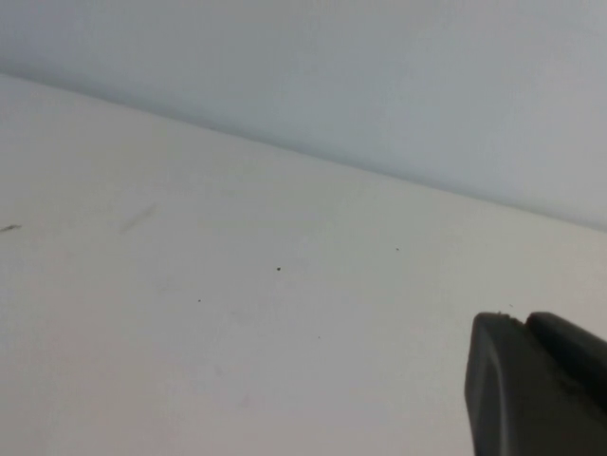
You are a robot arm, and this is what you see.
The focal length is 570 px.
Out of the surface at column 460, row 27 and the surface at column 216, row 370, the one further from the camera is the surface at column 460, row 27.
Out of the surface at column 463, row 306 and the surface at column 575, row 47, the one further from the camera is the surface at column 575, row 47.
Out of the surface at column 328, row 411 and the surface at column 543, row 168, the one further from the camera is the surface at column 543, row 168.
